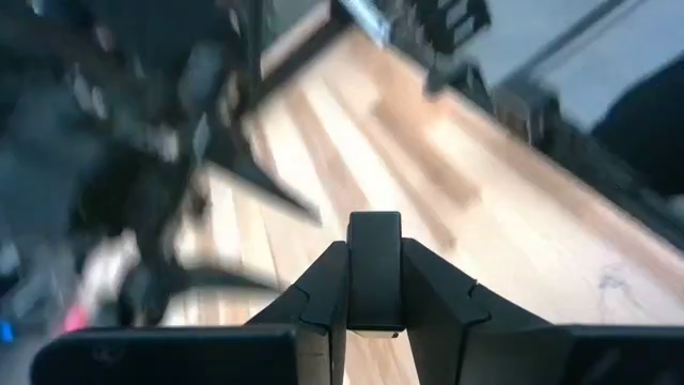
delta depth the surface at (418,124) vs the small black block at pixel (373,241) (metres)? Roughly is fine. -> 0.31 metres
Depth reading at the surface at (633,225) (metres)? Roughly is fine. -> 0.23 metres
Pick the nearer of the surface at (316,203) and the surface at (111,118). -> the surface at (111,118)
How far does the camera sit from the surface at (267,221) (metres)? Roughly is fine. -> 0.48 metres
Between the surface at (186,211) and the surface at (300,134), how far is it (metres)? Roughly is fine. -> 0.38 metres
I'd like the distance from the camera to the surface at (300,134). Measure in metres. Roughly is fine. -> 0.56 metres
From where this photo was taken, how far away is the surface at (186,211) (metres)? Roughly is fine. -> 0.20 metres
